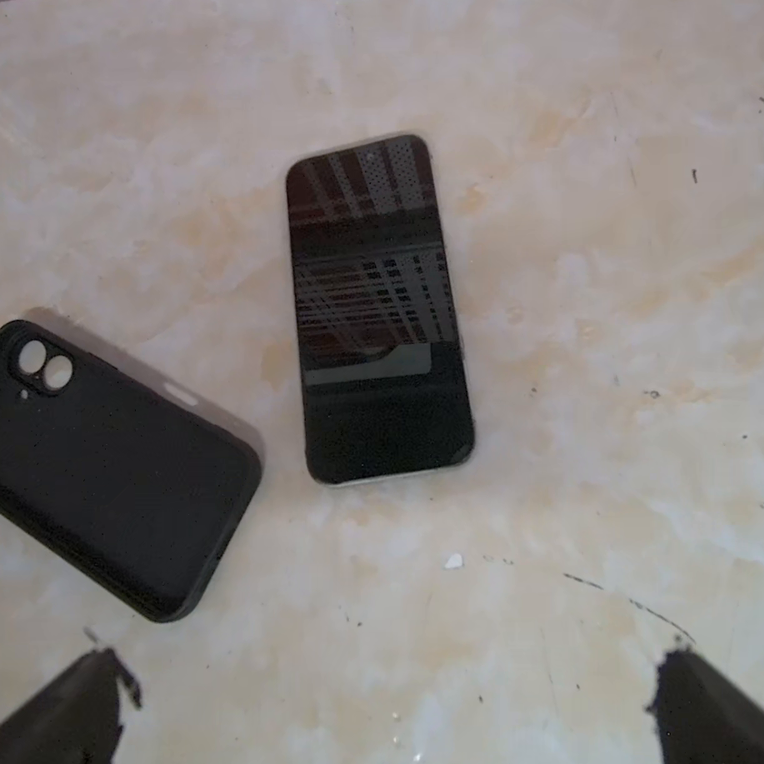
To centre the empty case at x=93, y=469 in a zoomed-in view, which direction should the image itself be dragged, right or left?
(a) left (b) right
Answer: b
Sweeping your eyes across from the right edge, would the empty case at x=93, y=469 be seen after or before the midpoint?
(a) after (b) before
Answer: a
